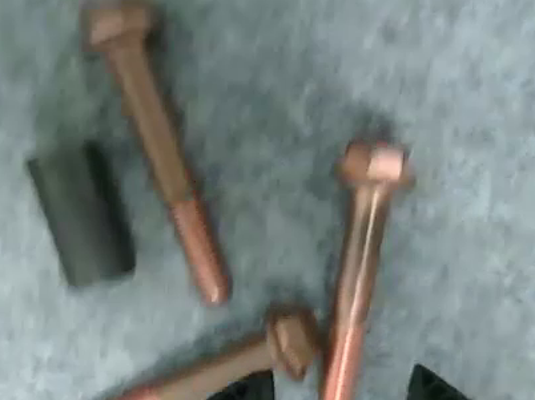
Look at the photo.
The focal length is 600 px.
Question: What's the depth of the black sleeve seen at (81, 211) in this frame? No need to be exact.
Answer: 14 cm

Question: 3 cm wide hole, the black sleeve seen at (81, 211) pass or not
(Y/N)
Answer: Y

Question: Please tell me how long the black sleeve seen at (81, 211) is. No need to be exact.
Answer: 3 cm

